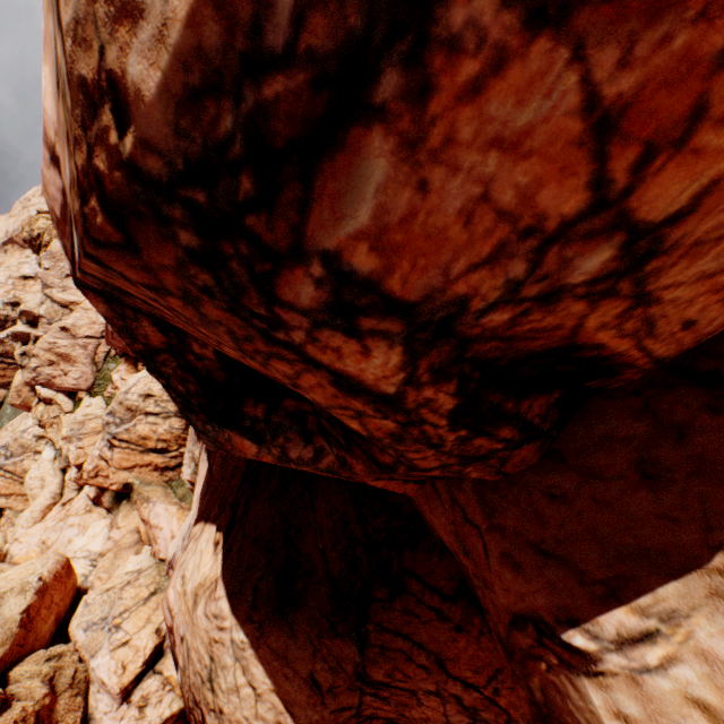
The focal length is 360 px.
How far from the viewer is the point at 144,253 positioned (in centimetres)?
313

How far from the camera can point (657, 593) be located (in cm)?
378

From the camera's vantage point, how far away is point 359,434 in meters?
5.85

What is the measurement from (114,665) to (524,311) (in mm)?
33710

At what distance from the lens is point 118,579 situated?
94.8ft

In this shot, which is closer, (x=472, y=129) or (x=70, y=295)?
(x=472, y=129)

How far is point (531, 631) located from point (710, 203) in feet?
17.3

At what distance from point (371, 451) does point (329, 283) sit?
3.53m

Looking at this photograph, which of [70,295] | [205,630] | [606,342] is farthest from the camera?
[70,295]

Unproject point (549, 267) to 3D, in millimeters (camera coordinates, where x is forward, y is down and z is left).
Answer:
(2607, -680, -1349)

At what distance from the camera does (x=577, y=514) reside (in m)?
4.39

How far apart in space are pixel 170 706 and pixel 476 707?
26257mm

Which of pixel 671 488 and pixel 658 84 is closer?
pixel 658 84

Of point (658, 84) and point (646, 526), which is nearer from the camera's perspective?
point (658, 84)

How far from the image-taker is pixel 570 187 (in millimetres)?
2297

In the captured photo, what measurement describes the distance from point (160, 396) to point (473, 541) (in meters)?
36.4

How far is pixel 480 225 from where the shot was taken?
97.7 inches

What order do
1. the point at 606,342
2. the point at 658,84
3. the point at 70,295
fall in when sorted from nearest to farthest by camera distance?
1. the point at 658,84
2. the point at 606,342
3. the point at 70,295

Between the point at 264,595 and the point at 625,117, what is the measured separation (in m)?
11.9

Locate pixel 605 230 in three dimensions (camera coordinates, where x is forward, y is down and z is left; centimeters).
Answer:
(243, -88, -163)

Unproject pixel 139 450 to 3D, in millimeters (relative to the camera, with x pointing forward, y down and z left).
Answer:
(33688, 8264, 20686)

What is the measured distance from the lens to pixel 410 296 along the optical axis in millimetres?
2854

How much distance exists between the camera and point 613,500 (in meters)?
4.14
